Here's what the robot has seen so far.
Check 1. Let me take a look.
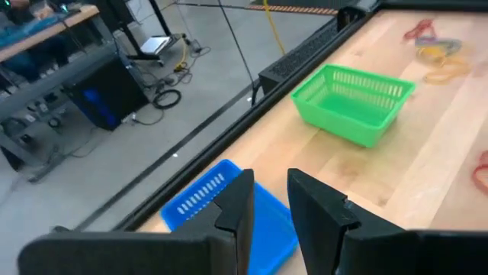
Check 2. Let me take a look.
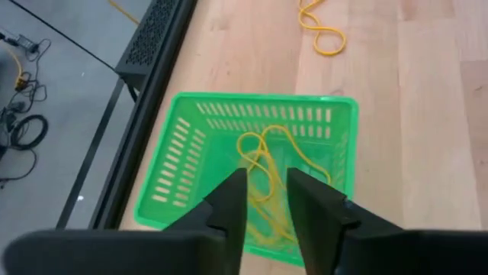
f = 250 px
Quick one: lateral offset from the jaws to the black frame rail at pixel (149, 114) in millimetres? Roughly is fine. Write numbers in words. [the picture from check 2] Left by one hundred twenty-one millimetres.
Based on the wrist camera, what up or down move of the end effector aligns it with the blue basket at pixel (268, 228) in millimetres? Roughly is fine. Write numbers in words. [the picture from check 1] Down by one hundred fifty-nine millimetres.
